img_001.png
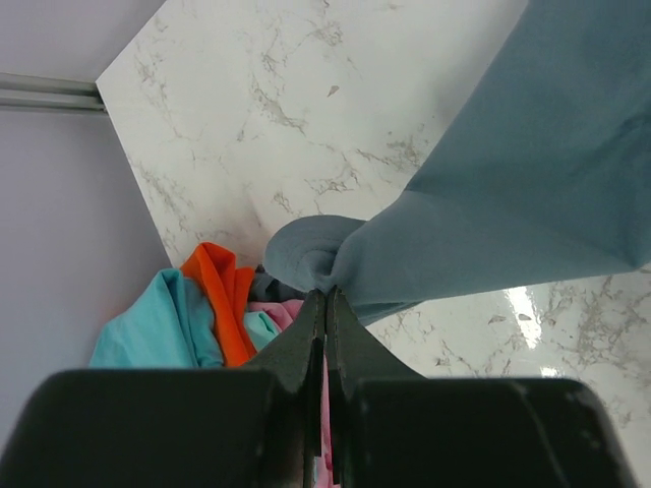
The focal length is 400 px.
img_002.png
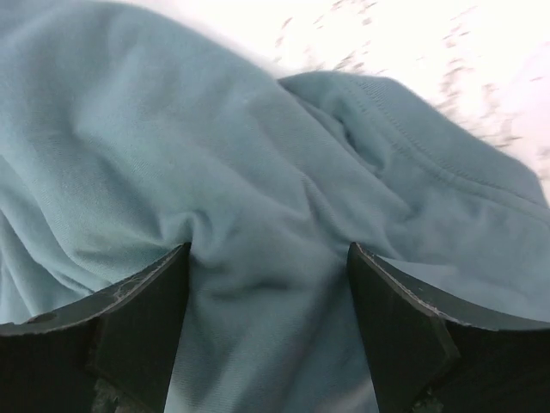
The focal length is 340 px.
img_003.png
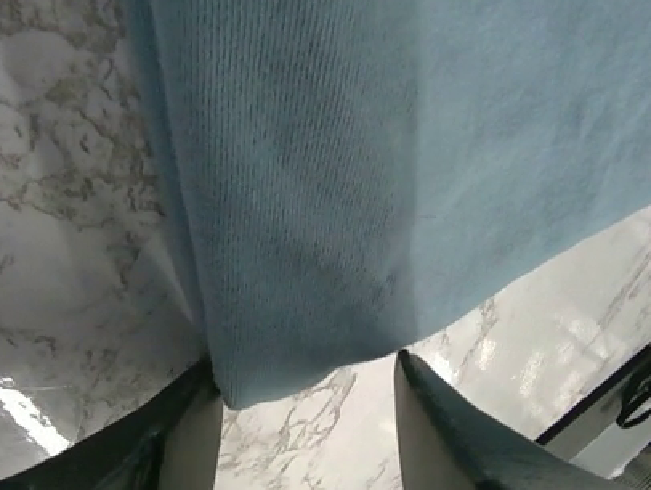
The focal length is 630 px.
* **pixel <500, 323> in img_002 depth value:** 64mm
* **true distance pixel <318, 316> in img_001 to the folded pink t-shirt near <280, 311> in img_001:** 254mm
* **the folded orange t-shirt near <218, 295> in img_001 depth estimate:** 346mm
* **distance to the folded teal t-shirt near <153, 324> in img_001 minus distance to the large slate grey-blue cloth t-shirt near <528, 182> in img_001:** 114mm
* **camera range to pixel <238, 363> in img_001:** 336mm
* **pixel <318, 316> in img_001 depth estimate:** 112mm
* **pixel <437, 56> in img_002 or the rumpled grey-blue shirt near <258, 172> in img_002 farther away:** pixel <437, 56> in img_002
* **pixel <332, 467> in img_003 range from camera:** 236mm
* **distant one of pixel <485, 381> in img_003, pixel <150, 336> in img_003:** pixel <485, 381> in img_003
